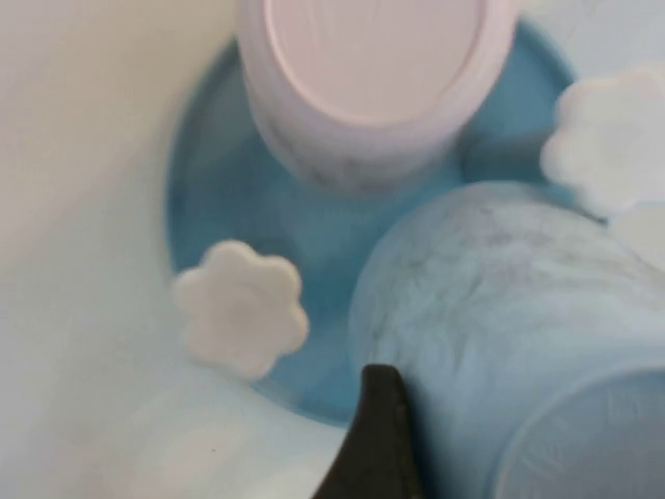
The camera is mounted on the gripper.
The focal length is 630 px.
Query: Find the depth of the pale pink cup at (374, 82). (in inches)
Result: 5.6 inches
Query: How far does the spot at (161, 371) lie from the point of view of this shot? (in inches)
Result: 11.9 inches
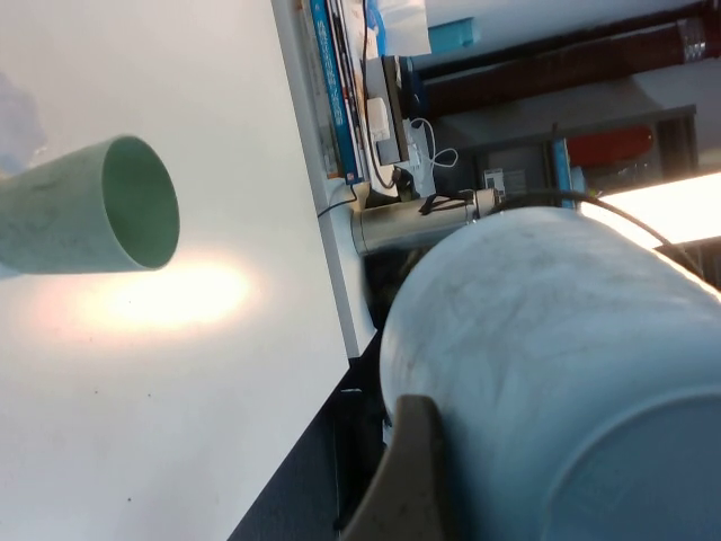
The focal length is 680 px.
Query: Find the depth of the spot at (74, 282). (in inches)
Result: 18.2 inches
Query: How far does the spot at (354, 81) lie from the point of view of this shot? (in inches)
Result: 38.9 inches
